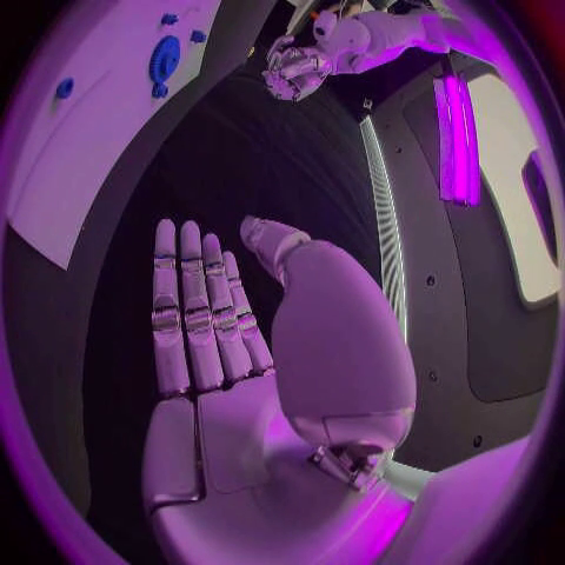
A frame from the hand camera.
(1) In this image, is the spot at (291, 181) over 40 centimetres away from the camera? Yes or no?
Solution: yes
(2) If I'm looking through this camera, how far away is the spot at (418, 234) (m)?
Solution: 1.148
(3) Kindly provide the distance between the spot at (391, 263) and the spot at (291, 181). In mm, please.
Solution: 1219
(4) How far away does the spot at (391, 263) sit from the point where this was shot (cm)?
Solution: 138.7
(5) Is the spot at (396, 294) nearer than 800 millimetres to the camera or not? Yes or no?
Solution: no
